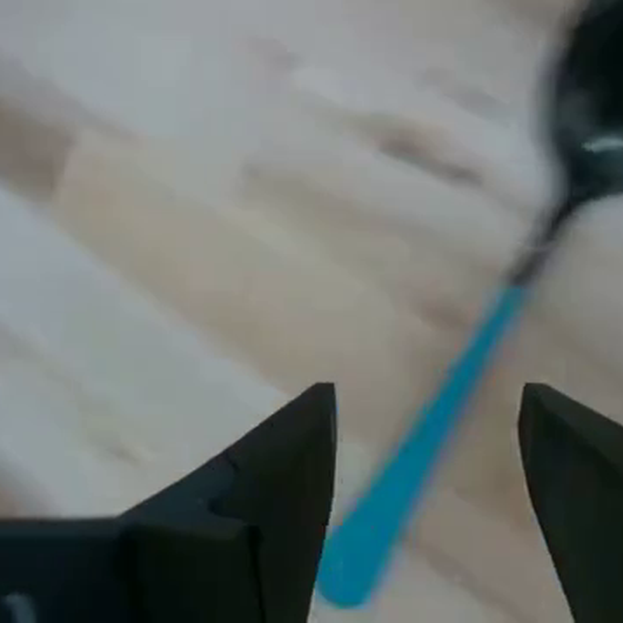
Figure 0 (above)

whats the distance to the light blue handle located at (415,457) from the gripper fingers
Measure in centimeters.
About 6.4cm straight-line.
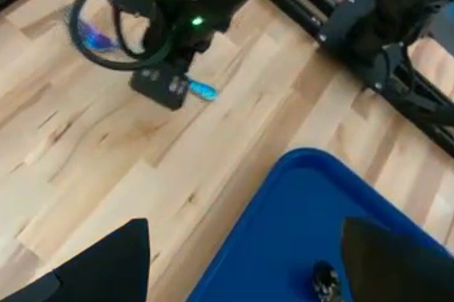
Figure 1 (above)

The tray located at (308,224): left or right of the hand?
Going by the photo, right.
